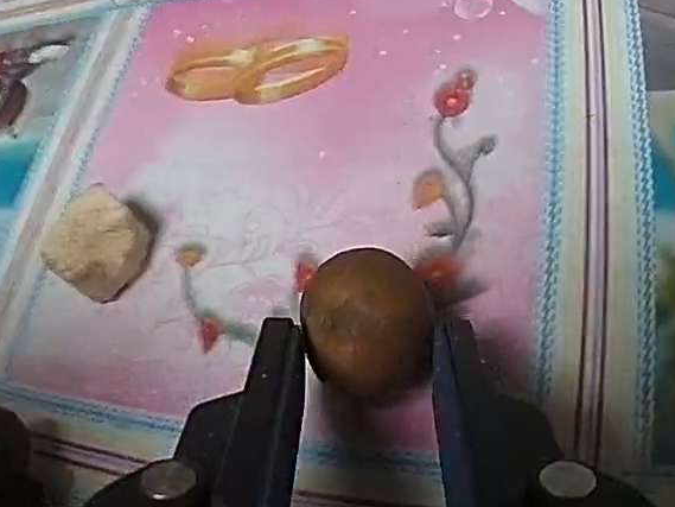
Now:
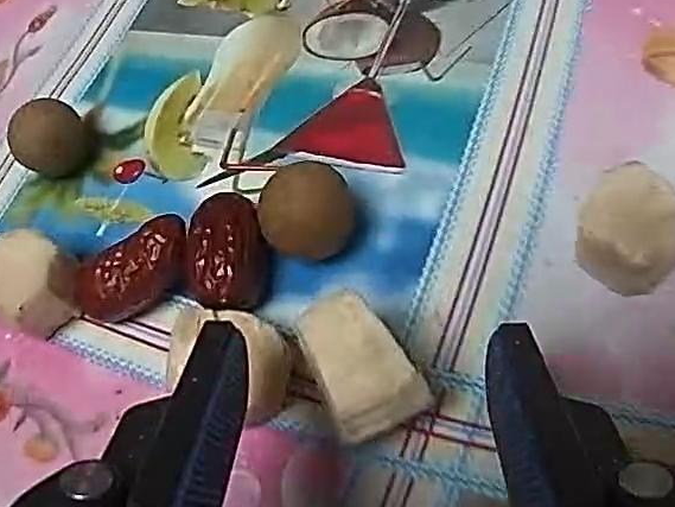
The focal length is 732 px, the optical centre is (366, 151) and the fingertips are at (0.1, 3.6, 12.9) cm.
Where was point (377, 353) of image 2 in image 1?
out of view
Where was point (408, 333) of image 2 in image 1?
out of view
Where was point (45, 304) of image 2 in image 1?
out of view
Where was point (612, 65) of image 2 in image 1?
[142, 91]
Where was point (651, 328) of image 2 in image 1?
[114, 330]
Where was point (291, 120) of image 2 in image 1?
out of view
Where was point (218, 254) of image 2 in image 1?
out of view
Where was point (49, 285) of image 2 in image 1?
out of view
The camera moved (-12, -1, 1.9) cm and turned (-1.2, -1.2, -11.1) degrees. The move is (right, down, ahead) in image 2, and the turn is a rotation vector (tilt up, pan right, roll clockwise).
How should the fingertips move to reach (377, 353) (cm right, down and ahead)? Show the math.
Same point in image 1: out of view, so can't triangulate
Estimated depth ≈ 12.5 cm
Right of the camera = (x - centre x) · depth / focal length = (377 - 366) · 12.5 / 732 = 0.2 cm
Down from the camera = (y - centre y) · depth / focal length = (353 - 151) · 12.5 / 732 = 3.4 cm
Offset = (right, down, depth) - fingertips = (0.2, 3.4, 12.5) - (0.1, 3.6, 12.9) = (0.1, -0.2, -0.4) cm
Would closing now pinch that exact spot? yes
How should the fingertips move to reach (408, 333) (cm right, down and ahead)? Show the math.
Same point in image 1: out of view, so can't triangulate
Estimated depth ≈ 15.1 cm
Right of the camera = (x - centre x) · depth / focal length = (408 - 366) · 15.1 / 732 = 0.9 cm
Down from the camera = (y - centre y) · depth / focal length = (333 - 151) · 15.1 / 732 = 3.8 cm
Offset = (right, down, depth) - fingertips = (0.9, 3.8, 15.1) - (0.1, 3.6, 12.9) = (0.8, 0.2, 2.2) cm
Would closing now pinch that exact spot? no
